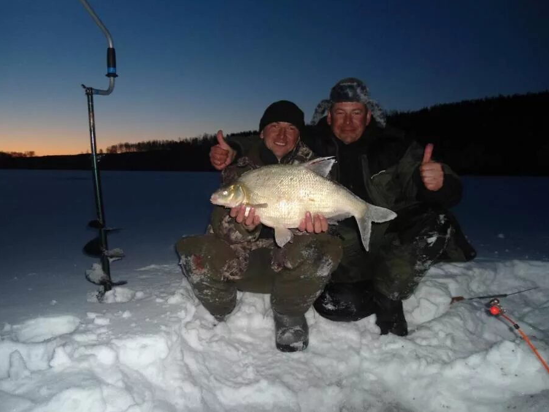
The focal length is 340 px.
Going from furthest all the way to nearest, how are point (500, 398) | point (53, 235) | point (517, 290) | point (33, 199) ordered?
point (33, 199), point (53, 235), point (517, 290), point (500, 398)

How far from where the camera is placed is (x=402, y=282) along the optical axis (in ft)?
10.1

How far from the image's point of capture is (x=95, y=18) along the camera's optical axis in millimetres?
3097

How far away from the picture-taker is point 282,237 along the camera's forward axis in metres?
2.84

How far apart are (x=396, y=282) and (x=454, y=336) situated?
24.3 inches

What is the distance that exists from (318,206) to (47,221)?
728 cm

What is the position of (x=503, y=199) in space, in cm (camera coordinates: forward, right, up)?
(1143, 766, 21)

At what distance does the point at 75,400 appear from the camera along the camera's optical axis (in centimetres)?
179

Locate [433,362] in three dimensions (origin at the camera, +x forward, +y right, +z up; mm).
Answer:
(2611, 1212, -1190)

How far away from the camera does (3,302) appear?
9.74 feet

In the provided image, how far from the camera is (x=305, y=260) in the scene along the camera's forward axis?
2.82m

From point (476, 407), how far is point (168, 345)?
6.84 ft

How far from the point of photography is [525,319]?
3.20m

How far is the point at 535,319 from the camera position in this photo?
3.18m

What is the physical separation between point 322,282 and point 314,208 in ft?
2.09

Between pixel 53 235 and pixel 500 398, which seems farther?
pixel 53 235

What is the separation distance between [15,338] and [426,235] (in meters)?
3.29

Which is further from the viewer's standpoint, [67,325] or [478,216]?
[478,216]

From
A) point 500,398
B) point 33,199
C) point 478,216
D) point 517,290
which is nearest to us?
point 500,398

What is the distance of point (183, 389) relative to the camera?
6.99 ft

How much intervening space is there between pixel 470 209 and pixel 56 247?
32.8 ft

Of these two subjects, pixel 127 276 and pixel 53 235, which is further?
pixel 53 235

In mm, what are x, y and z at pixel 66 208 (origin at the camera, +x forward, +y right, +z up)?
(9582, -5822, -77)
